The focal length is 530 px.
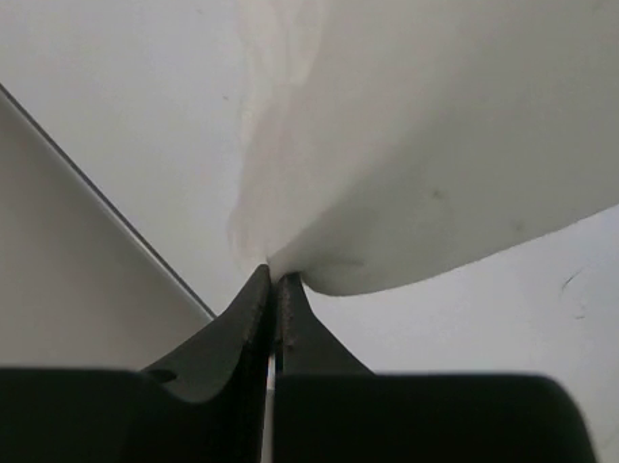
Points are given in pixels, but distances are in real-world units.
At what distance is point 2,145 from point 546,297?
39.1 centimetres

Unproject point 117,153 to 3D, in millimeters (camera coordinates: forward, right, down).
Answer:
(341, -125, -51)

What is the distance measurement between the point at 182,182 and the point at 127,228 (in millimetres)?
105

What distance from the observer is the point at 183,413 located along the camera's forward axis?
0.143ft

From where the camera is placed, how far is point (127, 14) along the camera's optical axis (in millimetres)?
271

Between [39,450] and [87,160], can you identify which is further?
[87,160]

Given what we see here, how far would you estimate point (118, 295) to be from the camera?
0.411 meters

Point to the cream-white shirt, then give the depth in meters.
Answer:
(474,113), 0.202 meters

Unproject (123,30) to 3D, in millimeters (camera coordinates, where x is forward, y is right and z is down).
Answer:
(279, -100, -108)

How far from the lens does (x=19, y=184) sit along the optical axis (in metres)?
0.399

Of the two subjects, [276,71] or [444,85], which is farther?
[276,71]

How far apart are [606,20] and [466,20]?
44 millimetres

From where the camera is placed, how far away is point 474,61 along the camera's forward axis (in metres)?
0.191

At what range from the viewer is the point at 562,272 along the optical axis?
23.9 cm

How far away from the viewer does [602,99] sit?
18.8 centimetres

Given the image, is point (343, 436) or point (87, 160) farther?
point (87, 160)

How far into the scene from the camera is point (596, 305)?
0.241 metres

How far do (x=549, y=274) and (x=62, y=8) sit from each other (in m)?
0.291
